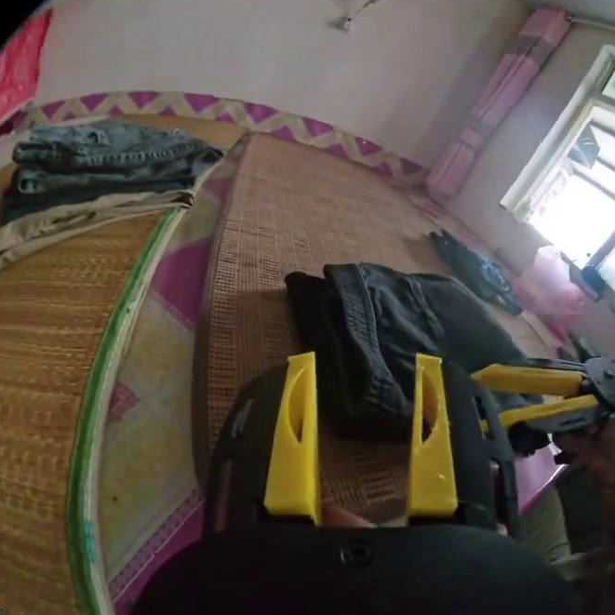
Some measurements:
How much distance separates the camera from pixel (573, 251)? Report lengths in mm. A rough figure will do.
1166 millimetres
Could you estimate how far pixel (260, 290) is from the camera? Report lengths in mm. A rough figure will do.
410 millimetres
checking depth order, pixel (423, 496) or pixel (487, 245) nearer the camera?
pixel (423, 496)
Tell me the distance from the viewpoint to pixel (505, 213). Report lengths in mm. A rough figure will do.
1543 millimetres
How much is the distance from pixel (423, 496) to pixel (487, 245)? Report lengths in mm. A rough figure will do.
2137 millimetres
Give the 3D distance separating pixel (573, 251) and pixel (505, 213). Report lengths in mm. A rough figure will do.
581 millimetres
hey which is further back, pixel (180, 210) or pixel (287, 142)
pixel (287, 142)
